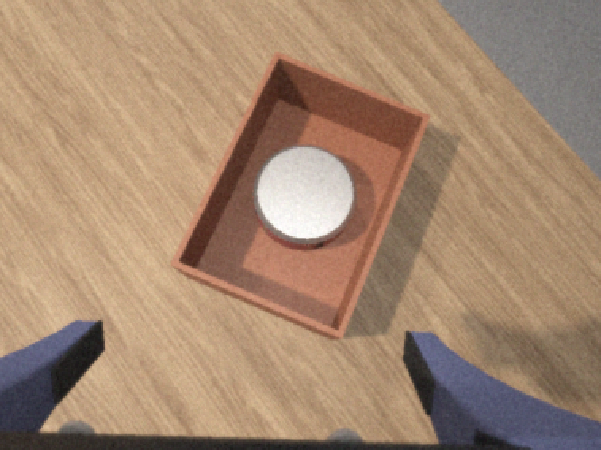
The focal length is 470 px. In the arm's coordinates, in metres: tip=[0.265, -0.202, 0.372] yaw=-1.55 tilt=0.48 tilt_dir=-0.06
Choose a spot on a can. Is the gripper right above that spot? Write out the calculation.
Can: pixel (305, 197)
Going straight down, the gripper lands at: (268, 342)
Error right in the image ≈ 0.025 m
Error up in the image ≈ 0.115 m
Image right, in the arm's axes = (cos(yaw), sin(yaw)) = (cos(-1.55), sin(-1.55)) = (0.021, -1.000)
Image up, in the arm's axes = (-sin(yaw), cos(yaw)) = (1.000, 0.021)
Move = error right * image right + error up * image up = 0.025 * (0.021, -1.000) + 0.115 * (1.000, 0.021) = (0.116, -0.023) m
Target = tip + move = (0.265, -0.202) + (0.116, -0.023) = (0.381, -0.225) m
Length of the move = sqrt(0.116^2 + (-0.023)^2) = 0.118 m
Lined up (within 0.02 m)? 0.118 >= 0.02, so no
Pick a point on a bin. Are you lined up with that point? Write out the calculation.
Bin: pixel (235, 227)
Going straight down, the gripper lands at: (268, 342)
Error right in the image ≈ -0.032 m
Error up in the image ≈ 0.097 m
Image right, in the arm's axes = (cos(yaw), sin(yaw)) = (cos(-1.55), sin(-1.55)) = (0.021, -1.000)
Image up, in the arm's axes = (-sin(yaw), cos(yaw)) = (1.000, 0.021)
Move = error right * image right + error up * image up = -0.032 * (0.021, -1.000) + 0.097 * (1.000, 0.021) = (0.096, 0.034) m
Target = tip + move = (0.265, -0.202) + (0.096, 0.034) = (0.361, -0.168) m
Length of the move = sqrt(0.096^2 + 0.034^2) = 0.102 m
Lined up (within 0.02 m)? 0.102 >= 0.02, so no
